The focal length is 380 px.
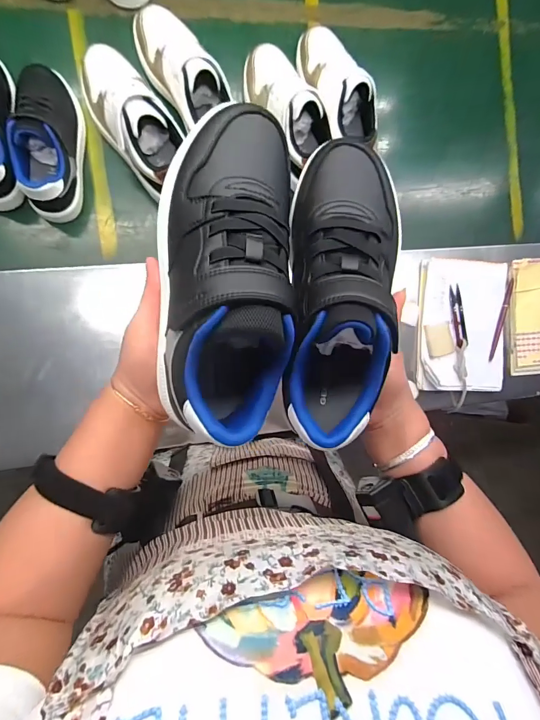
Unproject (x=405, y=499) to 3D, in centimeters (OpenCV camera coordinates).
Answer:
(11.8, 12.1, 31.8)

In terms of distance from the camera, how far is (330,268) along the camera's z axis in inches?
9.58

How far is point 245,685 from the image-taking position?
6.04 inches

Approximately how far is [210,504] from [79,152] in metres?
0.51

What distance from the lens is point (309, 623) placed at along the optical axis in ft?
0.56

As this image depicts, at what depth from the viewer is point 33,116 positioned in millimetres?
459

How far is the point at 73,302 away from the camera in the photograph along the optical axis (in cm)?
52.4

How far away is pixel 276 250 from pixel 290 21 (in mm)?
584

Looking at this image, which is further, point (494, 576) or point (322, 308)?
point (494, 576)

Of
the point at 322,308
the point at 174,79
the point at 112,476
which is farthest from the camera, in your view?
the point at 174,79

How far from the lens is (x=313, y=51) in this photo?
56.4 centimetres

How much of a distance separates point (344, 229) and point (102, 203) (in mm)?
444

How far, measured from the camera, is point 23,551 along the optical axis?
259 millimetres

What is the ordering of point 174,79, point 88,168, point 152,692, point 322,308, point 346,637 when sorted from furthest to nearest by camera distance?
point 88,168, point 174,79, point 322,308, point 346,637, point 152,692

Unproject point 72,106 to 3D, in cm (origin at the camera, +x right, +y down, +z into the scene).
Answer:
(-26.9, -34.5, 53.2)

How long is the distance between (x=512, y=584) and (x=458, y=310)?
42.7 centimetres

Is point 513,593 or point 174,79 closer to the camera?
point 513,593

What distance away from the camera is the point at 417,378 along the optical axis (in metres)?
0.61

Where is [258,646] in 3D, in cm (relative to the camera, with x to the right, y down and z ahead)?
(-0.5, 13.0, 16.4)

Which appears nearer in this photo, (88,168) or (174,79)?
(174,79)

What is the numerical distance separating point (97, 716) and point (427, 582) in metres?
0.16

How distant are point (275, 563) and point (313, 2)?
79.0 centimetres

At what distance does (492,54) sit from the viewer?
0.72 meters
